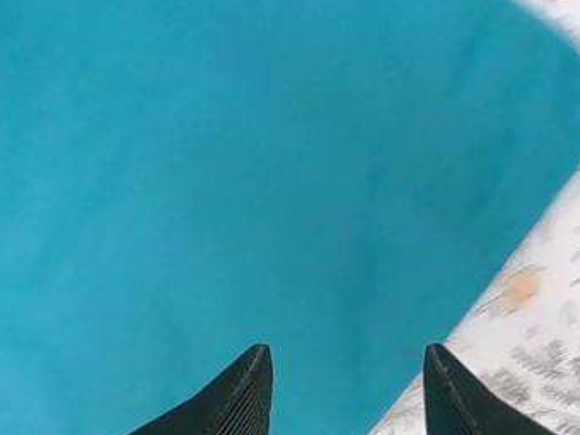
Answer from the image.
Compute the norm of the vector from pixel (67, 94) to pixel (5, 5). Measure in m. A rough figure will do.
I get 0.04 meters.

Please estimate how far pixel (319, 381) lies from pixel (270, 195). Measure in m. A rough figure will do.
Roughly 0.09 meters in a straight line.

How far back from the lens is pixel (270, 195), in m? A rough figure will do.
I'd say 0.30 meters.

Between pixel (381, 353) and pixel (558, 244), how far is it, in m? A rough figure will do.
About 0.09 meters.

Check whether the distance from the camera to pixel (558, 244) is below 0.1 meters. Return a boolean.
False

For this image, determine the depth of pixel (391, 75). Measure in m. A rough figure will do.
Approximately 0.28 meters.

